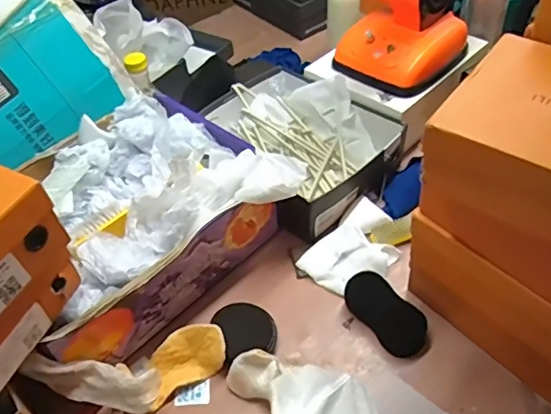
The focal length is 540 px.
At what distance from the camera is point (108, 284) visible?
2.219 feet

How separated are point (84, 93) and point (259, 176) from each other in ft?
1.097

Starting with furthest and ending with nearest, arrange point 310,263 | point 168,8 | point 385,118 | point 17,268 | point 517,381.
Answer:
point 168,8 > point 385,118 > point 310,263 > point 517,381 > point 17,268

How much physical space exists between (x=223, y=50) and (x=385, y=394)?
2.951ft

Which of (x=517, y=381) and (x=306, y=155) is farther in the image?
(x=306, y=155)

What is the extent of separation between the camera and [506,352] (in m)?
0.676

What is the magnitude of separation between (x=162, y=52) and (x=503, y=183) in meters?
0.829

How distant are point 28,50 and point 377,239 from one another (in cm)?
60.4

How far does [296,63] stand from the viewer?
47.03 inches

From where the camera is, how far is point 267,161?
75.6 centimetres

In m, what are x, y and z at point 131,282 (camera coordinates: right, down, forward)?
(-0.178, 0.093, 0.661)

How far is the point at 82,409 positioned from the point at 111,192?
323 mm

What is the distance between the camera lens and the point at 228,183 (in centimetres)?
77.6

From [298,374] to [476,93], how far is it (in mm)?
338

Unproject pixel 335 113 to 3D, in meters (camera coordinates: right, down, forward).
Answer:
(0.108, -0.170, 0.975)

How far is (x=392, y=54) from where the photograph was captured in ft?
3.060

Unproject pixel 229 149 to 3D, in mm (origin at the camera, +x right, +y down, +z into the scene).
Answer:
(-71, -90, 838)

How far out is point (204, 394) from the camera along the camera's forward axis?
705mm

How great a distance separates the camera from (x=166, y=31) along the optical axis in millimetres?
1100

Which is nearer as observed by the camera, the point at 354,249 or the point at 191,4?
the point at 354,249

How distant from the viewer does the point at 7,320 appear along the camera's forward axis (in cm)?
54.3

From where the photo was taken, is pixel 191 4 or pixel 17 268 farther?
pixel 191 4

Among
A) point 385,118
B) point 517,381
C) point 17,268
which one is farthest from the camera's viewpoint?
point 385,118
